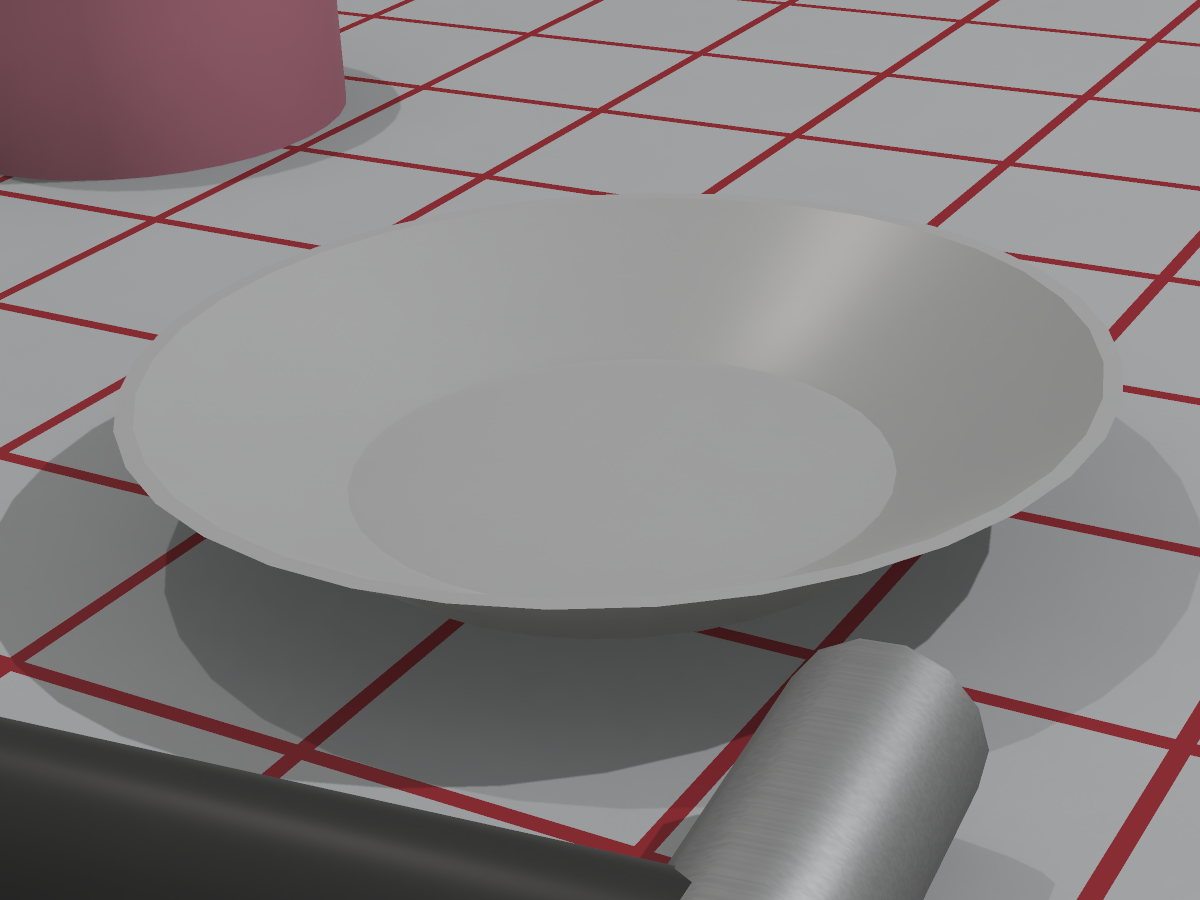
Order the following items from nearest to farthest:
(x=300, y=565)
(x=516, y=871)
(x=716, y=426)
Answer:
(x=516, y=871) → (x=300, y=565) → (x=716, y=426)

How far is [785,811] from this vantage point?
9.88 inches

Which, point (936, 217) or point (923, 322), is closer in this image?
point (923, 322)

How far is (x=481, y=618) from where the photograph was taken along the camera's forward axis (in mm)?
331

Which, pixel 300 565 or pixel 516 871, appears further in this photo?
pixel 300 565

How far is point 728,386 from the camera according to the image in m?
0.41

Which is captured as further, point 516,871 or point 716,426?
point 716,426

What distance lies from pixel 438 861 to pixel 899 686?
6.2cm

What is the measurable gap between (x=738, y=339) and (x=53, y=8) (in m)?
0.20

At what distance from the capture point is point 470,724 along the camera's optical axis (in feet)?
1.05

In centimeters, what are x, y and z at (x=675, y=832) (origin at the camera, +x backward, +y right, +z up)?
(-29.3, 1.0, -4.9)

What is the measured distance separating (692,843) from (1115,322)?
215 mm

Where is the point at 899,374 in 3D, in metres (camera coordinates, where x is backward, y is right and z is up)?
(-0.398, 0.052, 0.013)

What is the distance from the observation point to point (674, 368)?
41.6cm

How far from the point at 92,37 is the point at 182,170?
3.8 cm

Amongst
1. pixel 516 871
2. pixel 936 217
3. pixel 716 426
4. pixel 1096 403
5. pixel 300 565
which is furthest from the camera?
pixel 936 217

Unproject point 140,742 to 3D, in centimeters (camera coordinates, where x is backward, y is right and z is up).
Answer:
(-31.9, -6.4, -4.1)

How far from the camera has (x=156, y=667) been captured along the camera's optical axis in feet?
1.10

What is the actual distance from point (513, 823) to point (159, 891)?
56 millimetres

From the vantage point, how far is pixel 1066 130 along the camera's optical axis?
1.769 feet

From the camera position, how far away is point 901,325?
0.41 meters

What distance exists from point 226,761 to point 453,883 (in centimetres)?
7.7

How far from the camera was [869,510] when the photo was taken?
1.188ft
